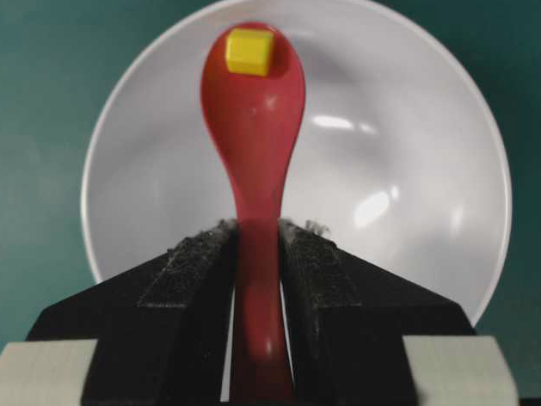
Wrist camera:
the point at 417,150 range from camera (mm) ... 233
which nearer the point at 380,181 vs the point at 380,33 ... point at 380,33
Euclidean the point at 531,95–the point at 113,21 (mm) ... 201
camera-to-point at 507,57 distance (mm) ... 252
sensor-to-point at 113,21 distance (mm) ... 277
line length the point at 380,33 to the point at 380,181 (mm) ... 66
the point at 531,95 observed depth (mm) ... 250
